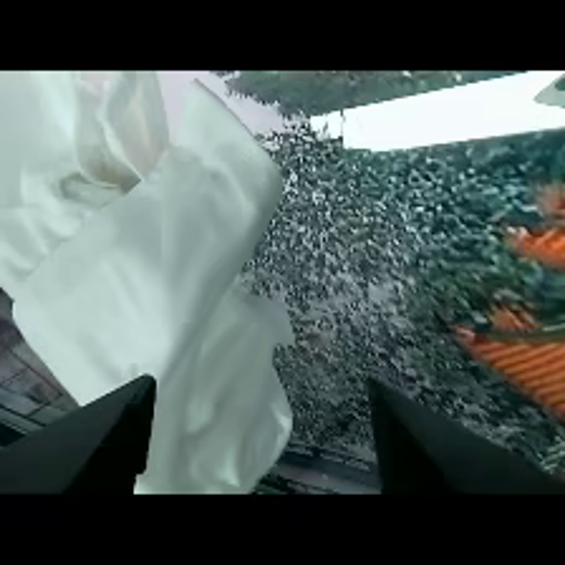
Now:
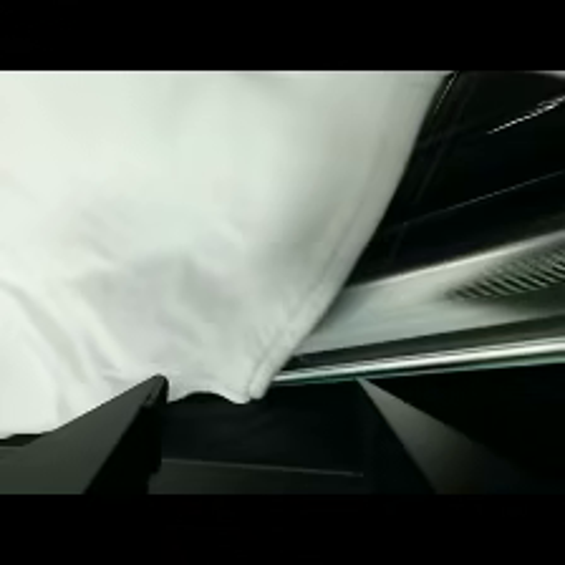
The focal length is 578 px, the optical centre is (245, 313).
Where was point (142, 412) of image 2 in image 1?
on the gripper
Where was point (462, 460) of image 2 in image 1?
on the gripper
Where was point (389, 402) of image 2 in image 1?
on the gripper
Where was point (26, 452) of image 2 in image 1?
on the gripper
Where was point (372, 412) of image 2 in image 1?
on the gripper
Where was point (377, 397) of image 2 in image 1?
on the gripper
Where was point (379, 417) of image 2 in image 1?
on the gripper
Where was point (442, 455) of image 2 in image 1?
on the gripper
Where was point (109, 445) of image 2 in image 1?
on the gripper
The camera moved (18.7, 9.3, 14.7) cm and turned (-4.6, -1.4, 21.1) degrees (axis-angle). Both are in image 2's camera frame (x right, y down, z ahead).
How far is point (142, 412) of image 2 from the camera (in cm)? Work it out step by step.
In image 1: it moves with the camera, so can't triangulate
Depth by eye ~ 14.1 cm
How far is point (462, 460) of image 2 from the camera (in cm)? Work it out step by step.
In image 1: it moves with the camera, so can't triangulate
Depth by eye ~ 11.3 cm
